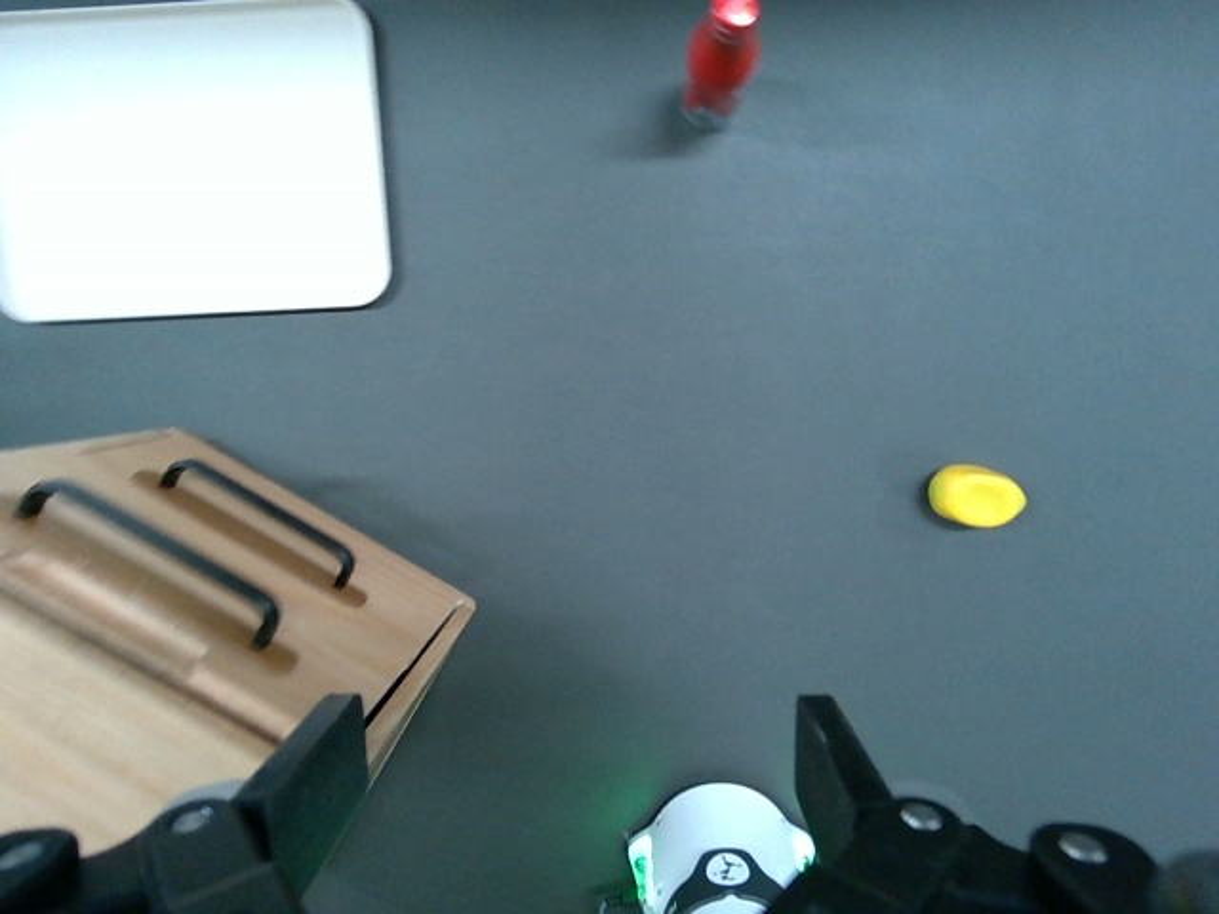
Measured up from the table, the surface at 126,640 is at 35 centimeters.
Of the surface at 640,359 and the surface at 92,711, the surface at 92,711 is higher.
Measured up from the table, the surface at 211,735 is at 37 centimeters.
